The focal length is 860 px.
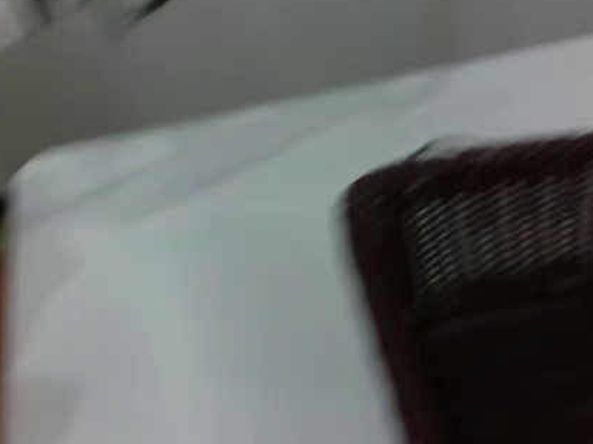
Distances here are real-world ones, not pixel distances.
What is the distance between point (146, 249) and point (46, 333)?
8.3 centimetres

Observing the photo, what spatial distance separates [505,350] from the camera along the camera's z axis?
1.518 ft

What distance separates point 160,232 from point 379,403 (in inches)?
7.81

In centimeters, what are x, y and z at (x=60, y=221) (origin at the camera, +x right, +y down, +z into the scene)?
(-16.0, -0.1, 58.7)

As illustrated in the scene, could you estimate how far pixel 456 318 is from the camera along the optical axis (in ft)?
1.584

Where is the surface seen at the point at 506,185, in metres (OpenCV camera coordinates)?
(0.110, -0.019, 0.453)

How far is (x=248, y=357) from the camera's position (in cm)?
48.1

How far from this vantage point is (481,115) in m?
0.626

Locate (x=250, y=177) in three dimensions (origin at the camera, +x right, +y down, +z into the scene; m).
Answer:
(-0.032, -0.031, 0.602)

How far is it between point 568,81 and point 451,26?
0.981 ft

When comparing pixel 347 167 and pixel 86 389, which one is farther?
pixel 347 167

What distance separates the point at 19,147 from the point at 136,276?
48.1cm

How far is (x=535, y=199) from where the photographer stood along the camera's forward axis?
46.1 cm

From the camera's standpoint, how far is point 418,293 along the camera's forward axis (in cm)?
48.5

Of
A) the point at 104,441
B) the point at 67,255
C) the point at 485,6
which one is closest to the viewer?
the point at 104,441

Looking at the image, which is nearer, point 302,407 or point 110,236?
point 302,407

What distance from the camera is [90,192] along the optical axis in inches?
23.90

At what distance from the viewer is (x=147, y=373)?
1.577 ft

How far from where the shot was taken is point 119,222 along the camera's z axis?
0.580 meters

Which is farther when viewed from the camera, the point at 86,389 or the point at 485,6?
the point at 485,6

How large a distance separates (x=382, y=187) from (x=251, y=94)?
0.544m

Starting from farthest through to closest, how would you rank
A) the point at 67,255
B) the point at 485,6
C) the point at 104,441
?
the point at 485,6 → the point at 67,255 → the point at 104,441

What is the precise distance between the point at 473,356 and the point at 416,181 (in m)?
0.100
